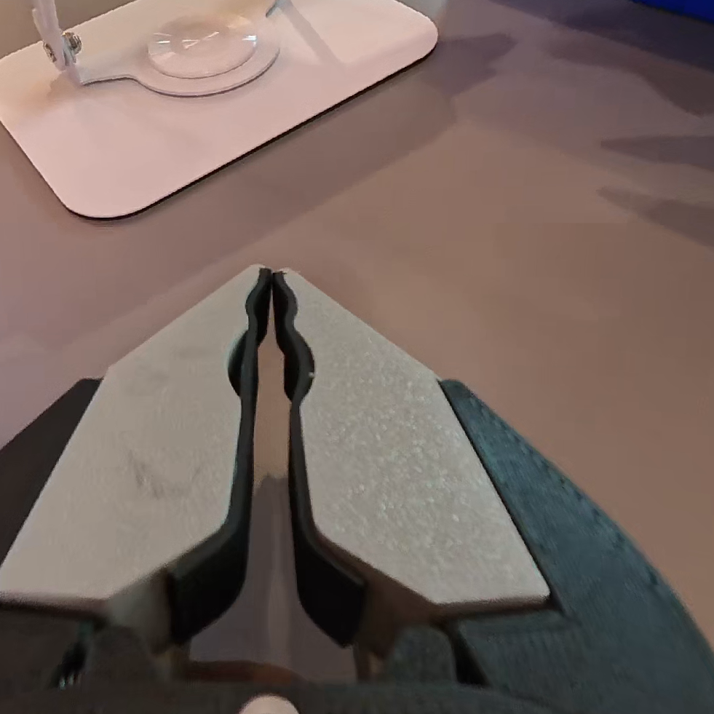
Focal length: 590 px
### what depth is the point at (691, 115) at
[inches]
Roughly 11.5 in

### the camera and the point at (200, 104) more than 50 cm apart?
Nope

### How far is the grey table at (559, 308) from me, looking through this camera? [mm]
Roughly 232 mm

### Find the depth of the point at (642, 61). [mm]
Roughly 314 mm

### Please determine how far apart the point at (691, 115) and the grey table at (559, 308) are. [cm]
Roughly 13.6 cm

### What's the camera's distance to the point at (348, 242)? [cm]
Roughly 24.6 cm

